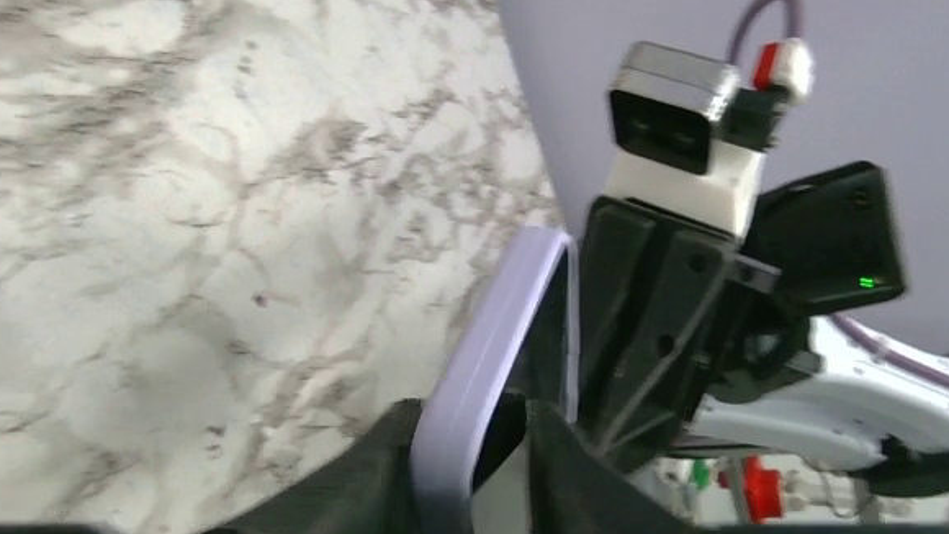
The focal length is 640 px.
Prompt: The phone at pixel x=450, y=443, left or right of the fingertips, and how much? Roughly is fine. Tell me briefly.
Response: Roughly 3 mm left.

